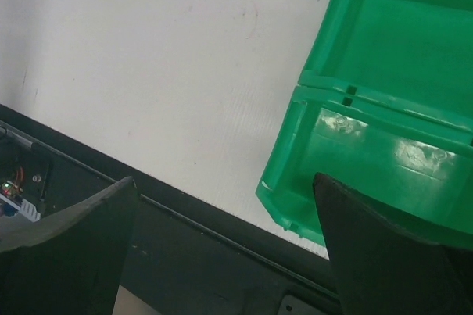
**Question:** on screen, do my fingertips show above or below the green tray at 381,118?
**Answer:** Below.

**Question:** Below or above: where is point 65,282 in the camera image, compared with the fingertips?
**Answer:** Below.

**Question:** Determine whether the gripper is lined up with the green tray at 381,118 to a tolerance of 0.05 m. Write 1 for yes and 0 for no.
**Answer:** 0

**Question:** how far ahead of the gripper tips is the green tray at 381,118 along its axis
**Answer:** 79 mm.

